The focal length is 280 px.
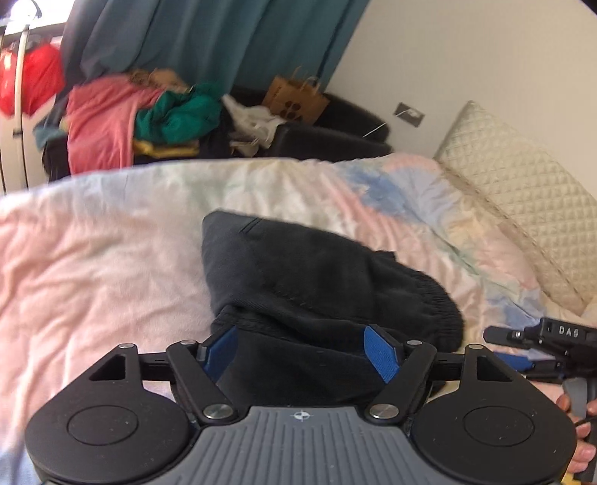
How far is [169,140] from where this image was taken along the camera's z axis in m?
0.855

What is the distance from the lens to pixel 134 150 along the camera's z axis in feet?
2.605

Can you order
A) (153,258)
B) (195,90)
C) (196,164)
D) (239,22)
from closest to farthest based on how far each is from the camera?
(153,258) < (196,164) < (195,90) < (239,22)

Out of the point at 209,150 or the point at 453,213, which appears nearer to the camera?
the point at 453,213

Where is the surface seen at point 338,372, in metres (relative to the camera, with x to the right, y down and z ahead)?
(0.029, 0.095, 0.192)

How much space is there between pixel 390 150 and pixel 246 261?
1438mm

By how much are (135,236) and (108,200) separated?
0.262 ft

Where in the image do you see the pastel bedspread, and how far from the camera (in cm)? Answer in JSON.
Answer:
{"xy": [90, 262], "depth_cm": 25.2}

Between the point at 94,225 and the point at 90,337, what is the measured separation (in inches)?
6.11

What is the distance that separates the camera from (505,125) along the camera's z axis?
931 mm

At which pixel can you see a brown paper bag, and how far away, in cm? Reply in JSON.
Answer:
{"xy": [293, 98], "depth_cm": 134.4}

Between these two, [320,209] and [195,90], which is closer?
[320,209]

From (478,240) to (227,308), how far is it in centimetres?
73.3

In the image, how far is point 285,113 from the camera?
1.406 m

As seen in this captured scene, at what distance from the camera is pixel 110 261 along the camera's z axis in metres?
0.266

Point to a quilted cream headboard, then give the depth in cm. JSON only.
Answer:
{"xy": [527, 209], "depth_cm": 89.8}

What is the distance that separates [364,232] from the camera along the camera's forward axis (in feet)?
1.701

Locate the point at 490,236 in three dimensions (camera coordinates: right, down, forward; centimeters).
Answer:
(56.0, -2.7, 69.3)

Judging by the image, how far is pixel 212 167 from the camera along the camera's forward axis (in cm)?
48.6

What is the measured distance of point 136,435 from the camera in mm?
44

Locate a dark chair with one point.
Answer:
(329, 129)
